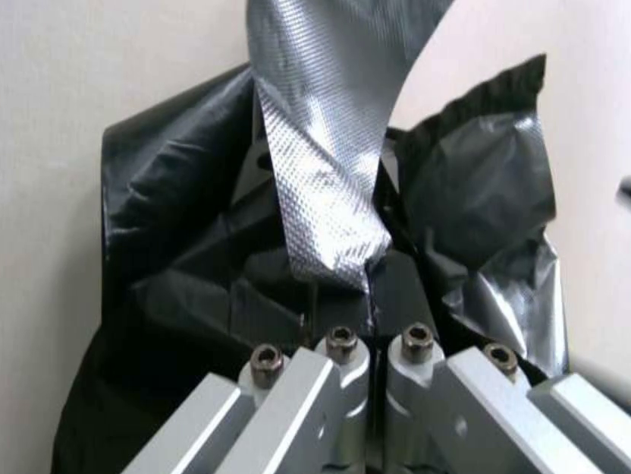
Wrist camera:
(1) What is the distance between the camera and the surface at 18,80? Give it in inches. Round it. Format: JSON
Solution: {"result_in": 8}
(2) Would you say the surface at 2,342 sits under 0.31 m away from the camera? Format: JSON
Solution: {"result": true}
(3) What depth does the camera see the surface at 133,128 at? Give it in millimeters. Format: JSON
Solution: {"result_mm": 189}
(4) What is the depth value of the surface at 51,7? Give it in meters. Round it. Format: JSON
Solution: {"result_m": 0.22}
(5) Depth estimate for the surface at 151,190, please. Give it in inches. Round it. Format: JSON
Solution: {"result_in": 7}
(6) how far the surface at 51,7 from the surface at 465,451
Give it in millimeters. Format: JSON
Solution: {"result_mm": 268}
